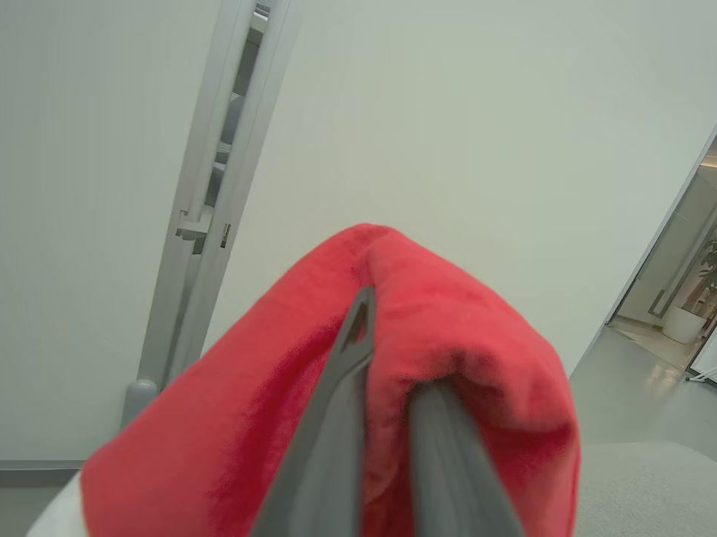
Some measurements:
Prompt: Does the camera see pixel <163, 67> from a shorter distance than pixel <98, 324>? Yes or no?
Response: Yes.

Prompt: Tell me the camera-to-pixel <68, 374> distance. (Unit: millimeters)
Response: About 488 millimeters.

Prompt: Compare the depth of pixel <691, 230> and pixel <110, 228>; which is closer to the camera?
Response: Pretty sure it's pixel <110, 228>.

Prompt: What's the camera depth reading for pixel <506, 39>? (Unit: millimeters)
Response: Somewhere near 503 millimeters.

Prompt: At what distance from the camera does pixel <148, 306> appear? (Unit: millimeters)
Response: The camera is 493 millimeters from pixel <148, 306>.

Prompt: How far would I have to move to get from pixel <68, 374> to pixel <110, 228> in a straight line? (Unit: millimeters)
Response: About 214 millimeters.

